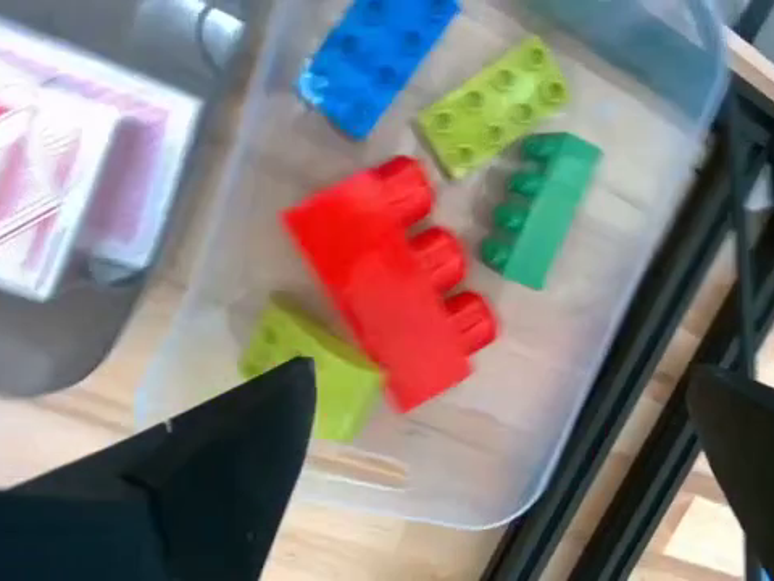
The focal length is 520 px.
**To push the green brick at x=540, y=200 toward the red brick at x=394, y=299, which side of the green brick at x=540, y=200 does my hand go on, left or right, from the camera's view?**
right

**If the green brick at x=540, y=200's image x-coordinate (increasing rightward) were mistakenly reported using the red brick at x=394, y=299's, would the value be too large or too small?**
too small

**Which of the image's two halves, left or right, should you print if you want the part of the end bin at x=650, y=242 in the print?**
right

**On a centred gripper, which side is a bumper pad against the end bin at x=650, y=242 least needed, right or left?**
left

